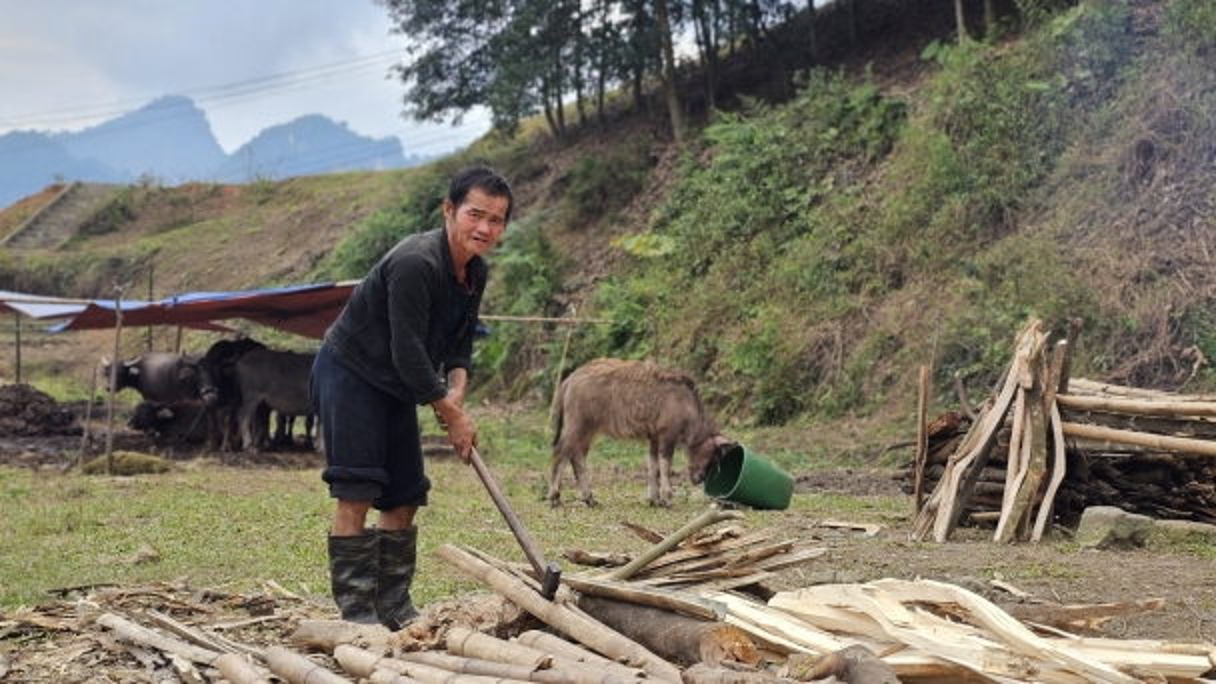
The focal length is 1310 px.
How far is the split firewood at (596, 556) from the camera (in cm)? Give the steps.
Edges: (562, 555), (628, 561)
Actual size ~ 29.6 cm
Size in pixels = sqrt((628 - 562)**2 + (561 - 555)**2) = 66 px
Depth = focal length * actual size / size in pixels = 1310 * 29.6 / 66 = 587.5 cm
